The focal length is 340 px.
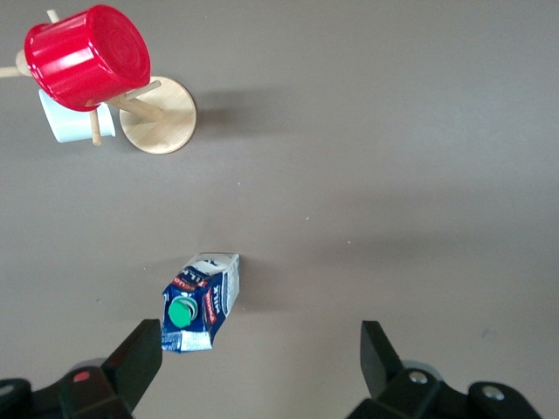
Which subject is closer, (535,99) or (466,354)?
(535,99)

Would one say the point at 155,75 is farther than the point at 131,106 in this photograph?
Yes

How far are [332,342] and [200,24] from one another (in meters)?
0.59

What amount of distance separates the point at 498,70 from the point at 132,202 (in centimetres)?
65.1

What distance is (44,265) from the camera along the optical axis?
60.4 centimetres

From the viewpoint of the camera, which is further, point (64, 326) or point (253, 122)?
point (64, 326)

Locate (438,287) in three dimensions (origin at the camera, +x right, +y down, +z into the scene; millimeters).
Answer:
(276, 132, 598)

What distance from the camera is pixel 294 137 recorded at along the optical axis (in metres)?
0.57

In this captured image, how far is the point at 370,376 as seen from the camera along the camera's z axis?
5.37 inches

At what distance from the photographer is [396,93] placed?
1.820 ft

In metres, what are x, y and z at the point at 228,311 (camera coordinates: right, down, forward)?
(-0.082, 0.148, 0.512)

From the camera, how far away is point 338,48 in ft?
1.79

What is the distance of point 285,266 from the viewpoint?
0.60 metres

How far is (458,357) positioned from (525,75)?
50.0 centimetres

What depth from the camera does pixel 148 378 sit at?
13.7 cm

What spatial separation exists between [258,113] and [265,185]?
0.397 feet

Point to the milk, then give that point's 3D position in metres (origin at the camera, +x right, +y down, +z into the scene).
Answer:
(199, 300), at (-0.101, 0.107, 0.414)

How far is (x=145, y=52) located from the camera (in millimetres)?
308
